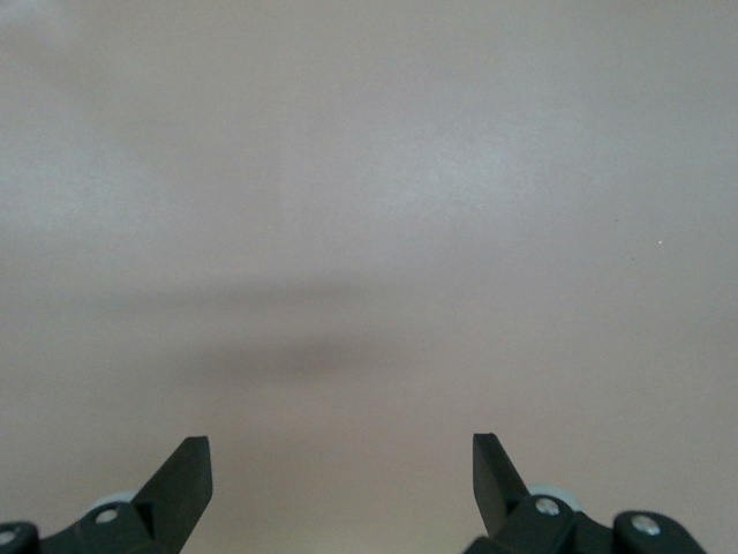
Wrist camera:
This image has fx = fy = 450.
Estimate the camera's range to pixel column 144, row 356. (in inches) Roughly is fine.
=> 25 in
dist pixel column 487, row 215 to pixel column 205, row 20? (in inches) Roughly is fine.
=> 17 in
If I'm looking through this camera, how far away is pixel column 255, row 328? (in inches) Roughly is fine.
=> 24 in
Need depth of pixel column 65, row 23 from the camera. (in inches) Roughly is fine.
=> 23 in
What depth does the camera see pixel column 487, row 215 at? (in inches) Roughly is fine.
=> 23 in
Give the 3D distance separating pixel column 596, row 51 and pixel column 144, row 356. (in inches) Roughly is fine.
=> 29 in
